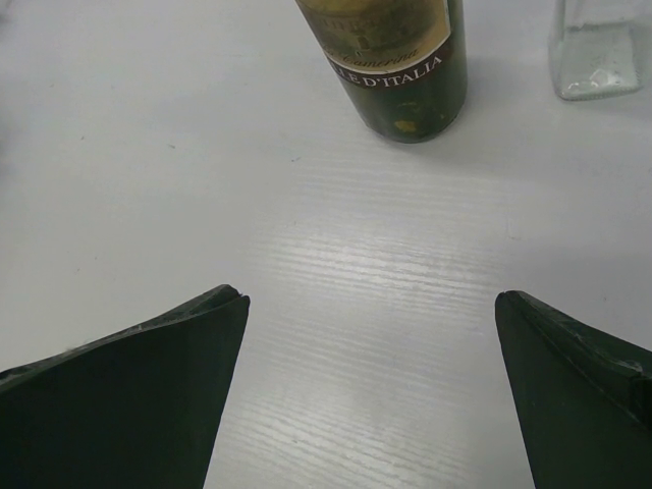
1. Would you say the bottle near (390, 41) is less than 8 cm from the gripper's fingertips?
No
